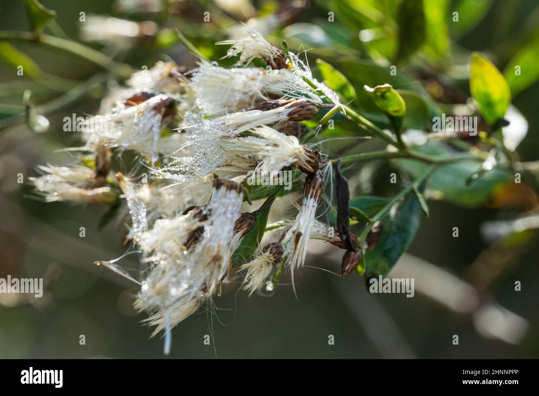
Does the flower cluster at (x=200, y=172) surpass 7.3 cm in width? Reply YES or NO.
NO
Longest side of the plant branch at (x=395, y=201) — how long in cm?
1.8
Judging by the image, how wide do you think the plant branch at (x=395, y=201) is in cm?
0.1
From the camera, how far is the plant stem at (x=404, y=156) in cm?
12.1
